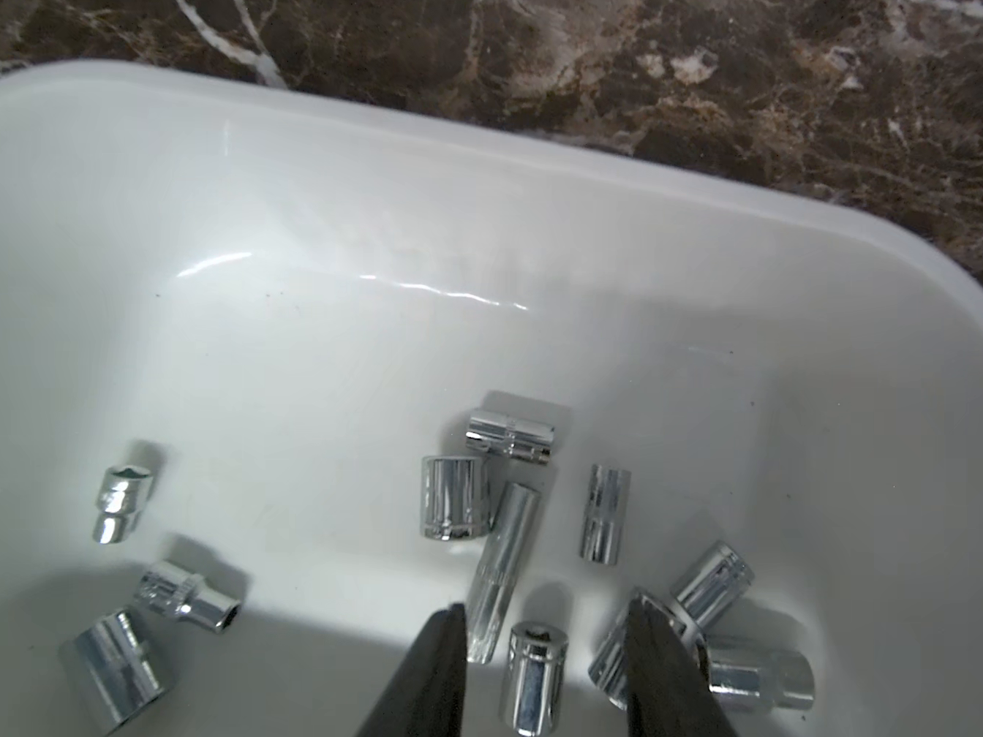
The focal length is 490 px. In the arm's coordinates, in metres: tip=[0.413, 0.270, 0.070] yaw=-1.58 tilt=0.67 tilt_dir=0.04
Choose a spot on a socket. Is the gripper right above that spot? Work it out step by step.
Socket: pixel (535, 679)
Going straight down, the gripper lands at: (548, 570)
Error right in the picture ~ -0.004 m
Error up in the picture ~ -0.026 m
Picture right, in the arm's axes = (cos(yaw), sin(yaw)) = (cos(-1.58), sin(-1.58)) = (-0.009, -1.000)
Picture up, in the arm's axes = (-sin(yaw), cos(yaw)) = (1.000, -0.009)
Move = error right * picture right + error up * picture up = -0.004 * (-0.009, -1.000) + (-0.026) * (1.000, -0.009) = (-0.026, 0.004) m
Target = tip + move = (0.413, 0.270) + (-0.026, 0.004) = (0.387, 0.274) m
Length of the move = sqrt((-0.026)**2 + 0.004**2) = 0.026 m
Lined up (within 0.02 m)? 0.026 >= 0.02, so no
